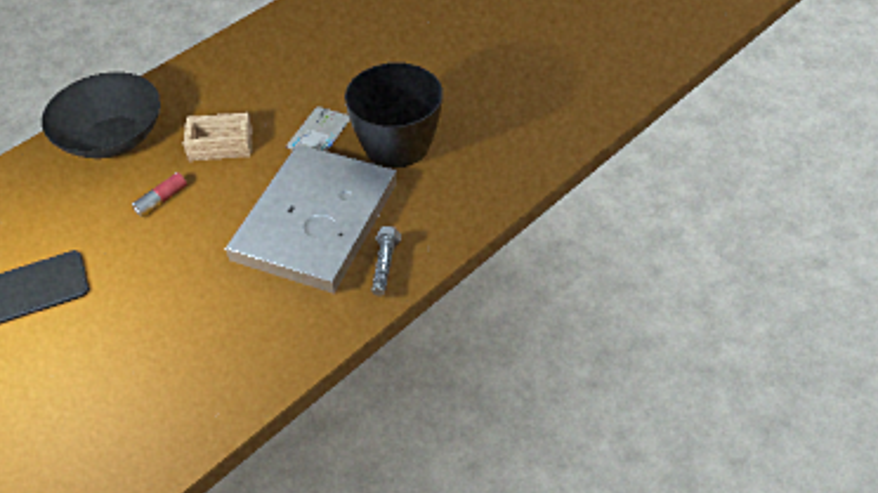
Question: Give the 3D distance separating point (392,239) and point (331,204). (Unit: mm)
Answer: 91mm

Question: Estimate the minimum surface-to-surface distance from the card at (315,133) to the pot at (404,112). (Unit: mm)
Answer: 34mm

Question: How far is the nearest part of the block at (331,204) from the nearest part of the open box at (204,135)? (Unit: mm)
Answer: 62mm

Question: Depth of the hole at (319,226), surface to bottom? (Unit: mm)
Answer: 3mm

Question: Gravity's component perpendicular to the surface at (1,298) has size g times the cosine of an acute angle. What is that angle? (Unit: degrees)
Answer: 0°

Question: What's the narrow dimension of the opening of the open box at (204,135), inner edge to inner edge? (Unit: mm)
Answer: 34mm

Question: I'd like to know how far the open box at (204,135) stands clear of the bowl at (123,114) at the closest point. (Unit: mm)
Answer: 35mm

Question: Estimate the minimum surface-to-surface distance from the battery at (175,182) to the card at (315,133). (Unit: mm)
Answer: 139mm

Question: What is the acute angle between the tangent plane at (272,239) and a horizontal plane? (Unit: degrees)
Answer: 0°

